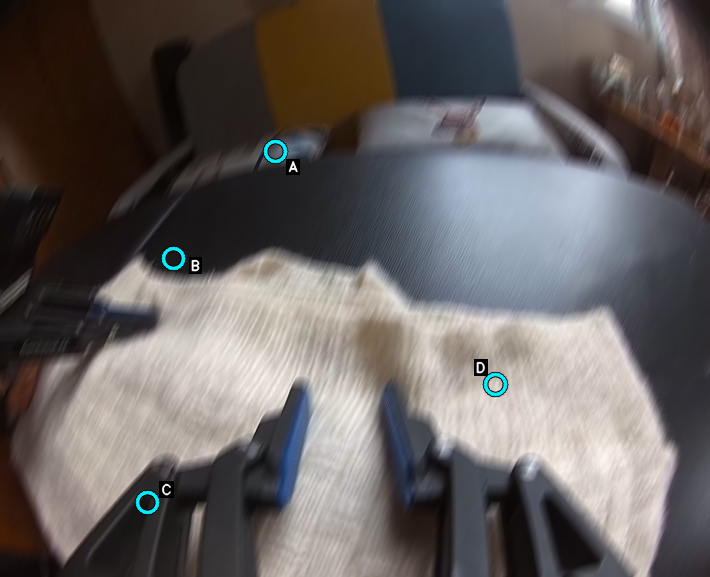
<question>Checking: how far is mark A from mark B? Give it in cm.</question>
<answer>50.1</answer>
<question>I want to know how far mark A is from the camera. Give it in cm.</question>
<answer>68.1</answer>
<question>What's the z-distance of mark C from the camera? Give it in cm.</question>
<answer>4.8</answer>
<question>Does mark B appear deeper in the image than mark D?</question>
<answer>Yes.</answer>
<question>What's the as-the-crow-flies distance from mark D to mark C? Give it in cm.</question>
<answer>13.4</answer>
